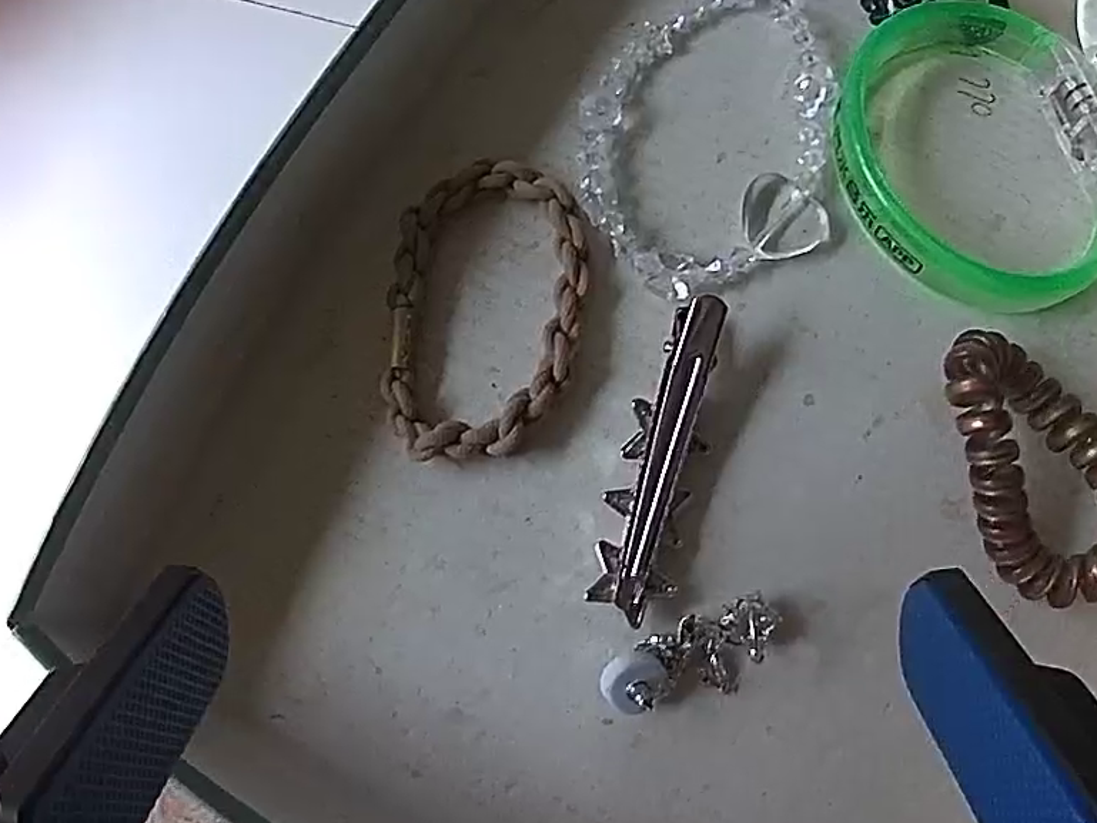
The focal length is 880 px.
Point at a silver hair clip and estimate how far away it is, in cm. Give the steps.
Location: (666, 440)
Edges: (622, 609), (698, 297)
Size in the image = sqrt((698 - 622)^2 + (609 - 297)^2) = 321 px
Actual size: about 6.1 cm
Depth = focal length * actual size / size in the image = 880 * 6.1 / 321 = 16.7 cm
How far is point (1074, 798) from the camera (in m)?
0.064
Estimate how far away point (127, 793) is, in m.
0.076
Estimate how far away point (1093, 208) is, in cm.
18.3
